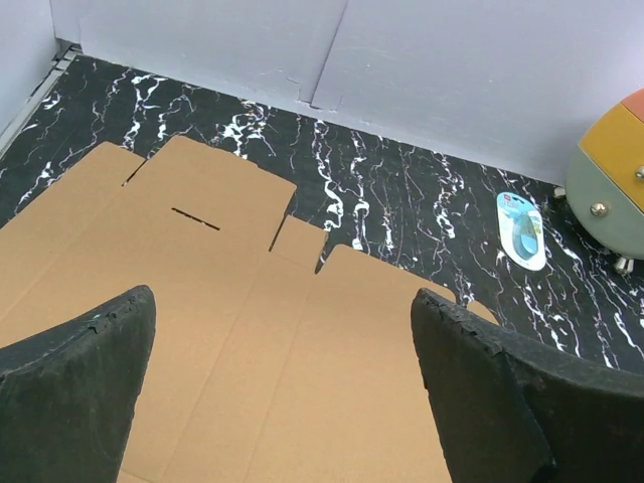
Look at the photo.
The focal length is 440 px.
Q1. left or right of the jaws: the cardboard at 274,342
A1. Left

